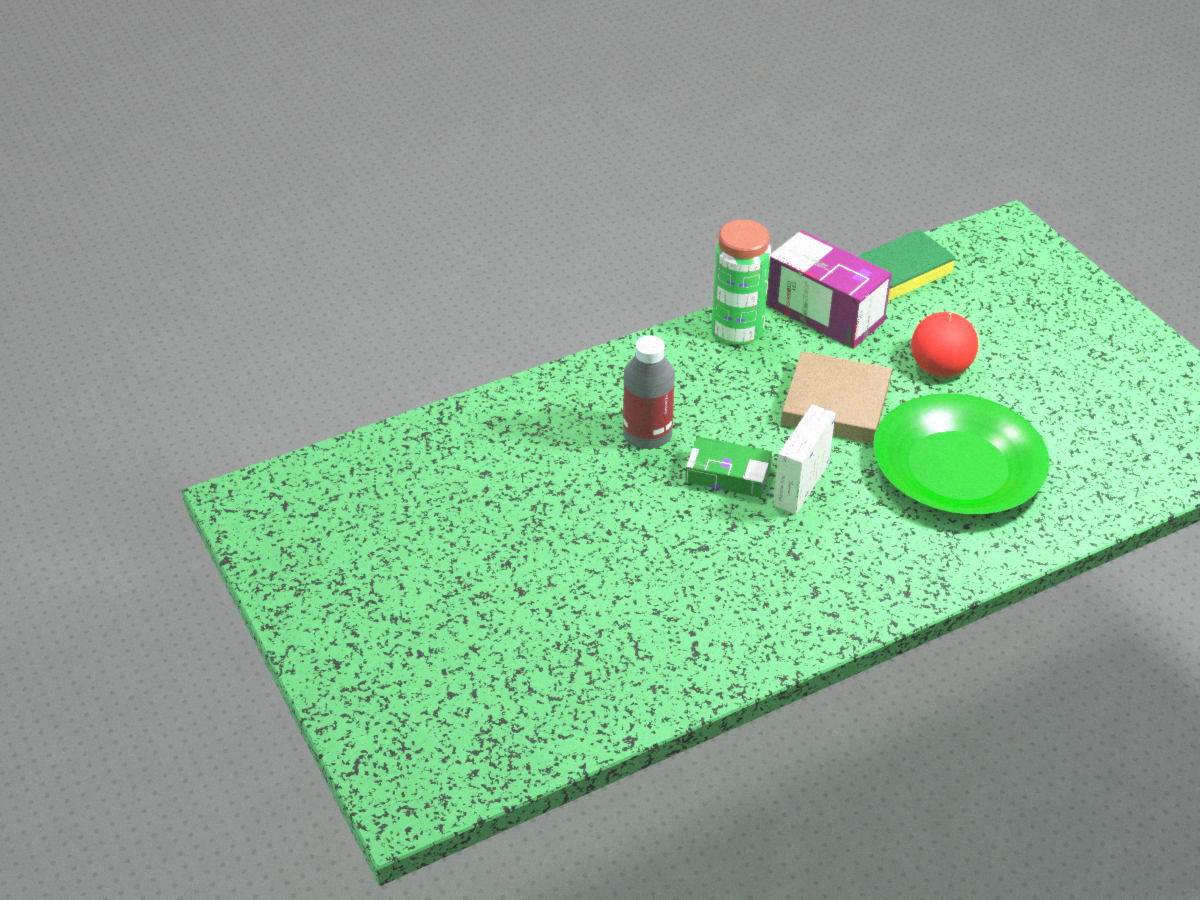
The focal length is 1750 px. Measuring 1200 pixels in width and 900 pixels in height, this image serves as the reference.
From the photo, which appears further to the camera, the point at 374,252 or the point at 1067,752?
the point at 374,252

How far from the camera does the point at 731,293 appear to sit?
6.499ft

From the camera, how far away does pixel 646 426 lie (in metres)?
1.887

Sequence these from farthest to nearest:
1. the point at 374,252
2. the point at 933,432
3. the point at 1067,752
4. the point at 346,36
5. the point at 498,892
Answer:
the point at 346,36 > the point at 374,252 > the point at 1067,752 > the point at 498,892 > the point at 933,432

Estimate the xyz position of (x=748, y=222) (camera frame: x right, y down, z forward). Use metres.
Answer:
(0.168, -0.257, 1.973)

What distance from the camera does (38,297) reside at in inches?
129.48

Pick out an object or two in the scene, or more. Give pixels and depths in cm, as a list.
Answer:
- sponge (911, 261): 211.3 cm

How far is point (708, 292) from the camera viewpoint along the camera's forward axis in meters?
3.306

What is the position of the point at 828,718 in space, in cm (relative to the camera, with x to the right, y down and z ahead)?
(33.8, 39.7, 258.3)

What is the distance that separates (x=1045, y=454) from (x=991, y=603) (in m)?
0.203

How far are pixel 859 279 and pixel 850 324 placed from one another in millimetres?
52

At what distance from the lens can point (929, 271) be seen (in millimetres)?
2106

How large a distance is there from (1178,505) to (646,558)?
570 mm

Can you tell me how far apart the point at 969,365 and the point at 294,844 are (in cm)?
115.0

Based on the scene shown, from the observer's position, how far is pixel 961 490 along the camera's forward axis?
1861mm

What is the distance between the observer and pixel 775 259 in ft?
6.681

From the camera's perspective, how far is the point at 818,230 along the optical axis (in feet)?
11.312

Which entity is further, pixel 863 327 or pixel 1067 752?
pixel 1067 752
